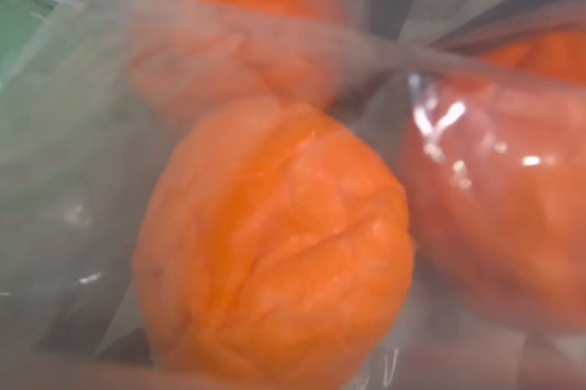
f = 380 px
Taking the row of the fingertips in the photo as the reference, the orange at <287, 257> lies above it.
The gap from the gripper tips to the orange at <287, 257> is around 3.3 centimetres.
